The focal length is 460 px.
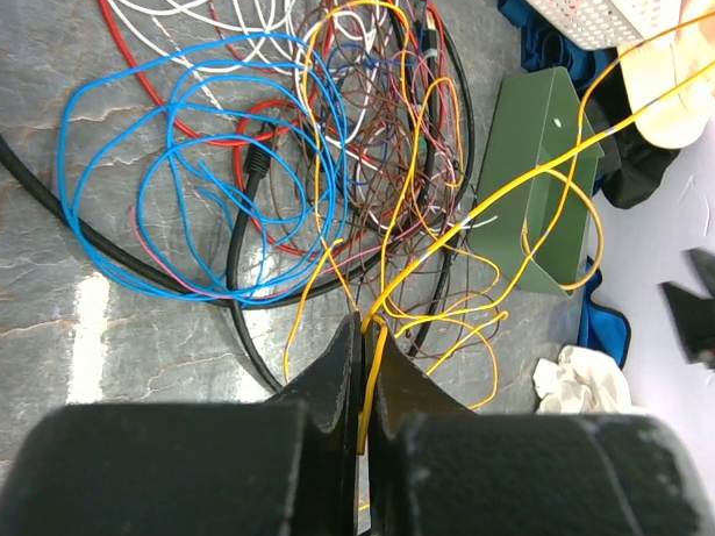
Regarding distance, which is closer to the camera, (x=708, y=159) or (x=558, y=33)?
(x=558, y=33)

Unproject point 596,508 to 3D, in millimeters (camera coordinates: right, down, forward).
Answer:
(16, 16, 29)

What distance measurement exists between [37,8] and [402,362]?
211 millimetres

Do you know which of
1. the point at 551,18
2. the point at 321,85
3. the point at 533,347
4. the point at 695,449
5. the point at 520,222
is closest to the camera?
the point at 321,85

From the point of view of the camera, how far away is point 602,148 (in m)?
0.599

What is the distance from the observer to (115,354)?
0.223 m

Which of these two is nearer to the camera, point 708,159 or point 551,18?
point 551,18

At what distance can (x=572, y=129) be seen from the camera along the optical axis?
1.766ft

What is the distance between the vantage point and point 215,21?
0.245 meters

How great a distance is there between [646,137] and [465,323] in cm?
41.5

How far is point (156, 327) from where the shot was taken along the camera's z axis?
23.7cm

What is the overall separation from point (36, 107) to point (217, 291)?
11.4cm

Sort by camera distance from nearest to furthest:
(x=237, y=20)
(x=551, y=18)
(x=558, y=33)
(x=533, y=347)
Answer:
(x=237, y=20), (x=551, y=18), (x=558, y=33), (x=533, y=347)

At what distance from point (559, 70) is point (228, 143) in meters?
0.366

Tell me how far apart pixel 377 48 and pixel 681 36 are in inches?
17.78

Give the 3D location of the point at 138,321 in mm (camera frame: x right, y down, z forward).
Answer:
(-109, 27, 230)

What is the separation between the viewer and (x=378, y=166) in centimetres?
34.4

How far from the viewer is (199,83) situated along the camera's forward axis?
23.9cm

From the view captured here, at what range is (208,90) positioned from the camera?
246 mm

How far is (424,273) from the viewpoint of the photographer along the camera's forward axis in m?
0.408

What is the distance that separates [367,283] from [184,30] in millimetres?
200

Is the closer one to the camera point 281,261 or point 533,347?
point 281,261

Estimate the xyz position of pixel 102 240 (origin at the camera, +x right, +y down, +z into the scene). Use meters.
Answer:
(-0.117, -0.013, 0.211)
